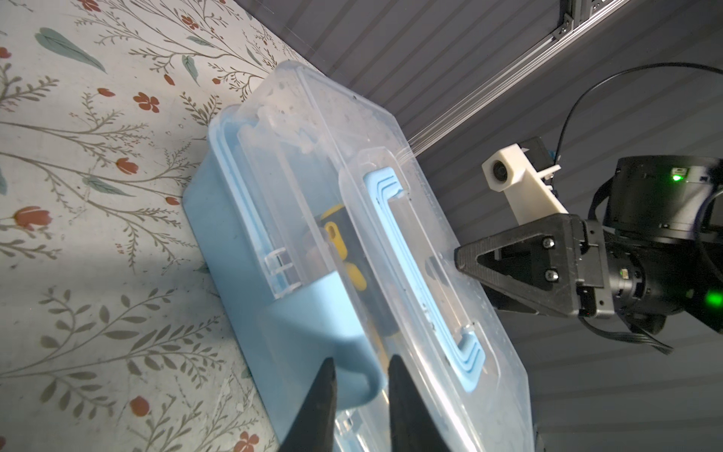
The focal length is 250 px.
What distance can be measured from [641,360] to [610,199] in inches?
18.26

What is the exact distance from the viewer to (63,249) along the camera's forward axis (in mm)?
130

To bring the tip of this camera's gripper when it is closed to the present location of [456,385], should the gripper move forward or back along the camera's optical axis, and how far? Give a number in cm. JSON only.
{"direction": "forward", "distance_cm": 2.1}

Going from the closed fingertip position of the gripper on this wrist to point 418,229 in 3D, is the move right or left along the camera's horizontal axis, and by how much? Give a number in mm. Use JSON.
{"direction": "right", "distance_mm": 36}

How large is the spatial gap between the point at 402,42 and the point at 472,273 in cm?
51.2

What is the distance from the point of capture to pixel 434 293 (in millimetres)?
139

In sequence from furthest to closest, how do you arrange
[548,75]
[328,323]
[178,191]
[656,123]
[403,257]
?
[548,75]
[656,123]
[178,191]
[403,257]
[328,323]

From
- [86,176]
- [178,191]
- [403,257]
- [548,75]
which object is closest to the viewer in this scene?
[403,257]

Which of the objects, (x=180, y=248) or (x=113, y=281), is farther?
(x=180, y=248)

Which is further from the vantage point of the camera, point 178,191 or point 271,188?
point 178,191

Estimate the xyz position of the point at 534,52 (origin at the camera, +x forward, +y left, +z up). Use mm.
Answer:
(616, -419, 394)

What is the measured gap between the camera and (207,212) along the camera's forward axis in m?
0.163

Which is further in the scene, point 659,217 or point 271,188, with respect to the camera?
point 659,217

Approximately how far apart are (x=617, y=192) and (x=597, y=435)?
55.2 centimetres

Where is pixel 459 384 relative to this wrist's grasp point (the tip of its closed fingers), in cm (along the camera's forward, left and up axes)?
(2.3, -4.6, -1.7)

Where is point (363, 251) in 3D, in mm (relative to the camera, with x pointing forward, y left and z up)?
(123, -1, -11)

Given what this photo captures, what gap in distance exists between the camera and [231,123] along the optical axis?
144 millimetres

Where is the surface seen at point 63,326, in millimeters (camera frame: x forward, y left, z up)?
(119, 140, -44)

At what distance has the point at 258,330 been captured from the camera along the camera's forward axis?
0.506ft

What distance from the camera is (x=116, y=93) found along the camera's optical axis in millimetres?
181

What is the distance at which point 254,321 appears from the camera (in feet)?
0.512

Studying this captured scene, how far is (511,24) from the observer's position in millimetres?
554

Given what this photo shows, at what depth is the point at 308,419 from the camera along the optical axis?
2.59 inches

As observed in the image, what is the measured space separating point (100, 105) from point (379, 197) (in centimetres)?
19.8

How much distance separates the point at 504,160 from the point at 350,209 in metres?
0.176

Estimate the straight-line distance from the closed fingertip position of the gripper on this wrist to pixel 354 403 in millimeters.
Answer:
13

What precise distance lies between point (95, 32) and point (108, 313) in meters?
0.195
